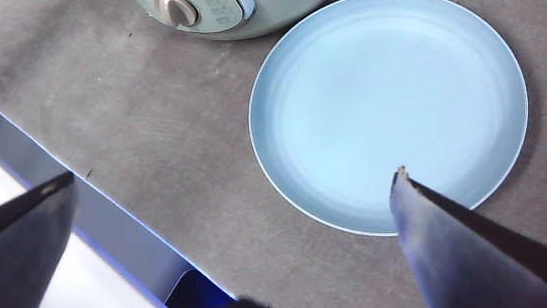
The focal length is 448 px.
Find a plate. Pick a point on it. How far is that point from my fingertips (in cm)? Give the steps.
Where the fingertips would meet: pixel (235, 183), depth ≈ 13.4 cm
Plate: pixel (388, 110), depth ≈ 35.6 cm
Forward = object depth − fingertip depth = 35.6 − 13.4 = 22.2 cm
Right of the fingertips ≈ 12.0 cm
Down from the fingertips ≈ -1.6 cm
Total distance = √(forward² + right² + down²) = √(22.2² + 12.0² + (-1.6)²) = 25.3 cm
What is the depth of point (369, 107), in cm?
36.2
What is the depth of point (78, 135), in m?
0.467
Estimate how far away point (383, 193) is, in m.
0.331
